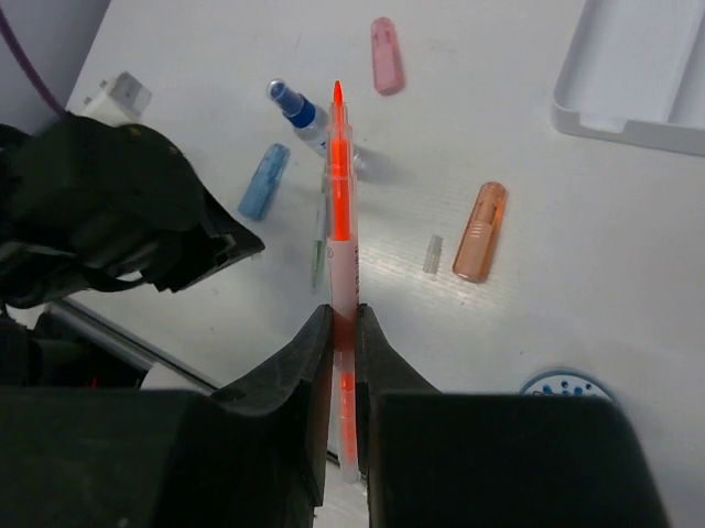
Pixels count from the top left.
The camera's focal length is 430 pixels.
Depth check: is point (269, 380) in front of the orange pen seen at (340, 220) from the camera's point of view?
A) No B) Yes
B
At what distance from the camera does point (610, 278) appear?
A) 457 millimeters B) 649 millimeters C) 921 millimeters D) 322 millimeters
D
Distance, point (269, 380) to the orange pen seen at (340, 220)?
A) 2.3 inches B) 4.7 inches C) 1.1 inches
A
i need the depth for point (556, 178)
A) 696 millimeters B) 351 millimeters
B
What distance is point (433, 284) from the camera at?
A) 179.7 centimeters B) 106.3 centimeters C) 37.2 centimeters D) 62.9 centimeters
C
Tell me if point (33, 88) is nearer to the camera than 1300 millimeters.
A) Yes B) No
A
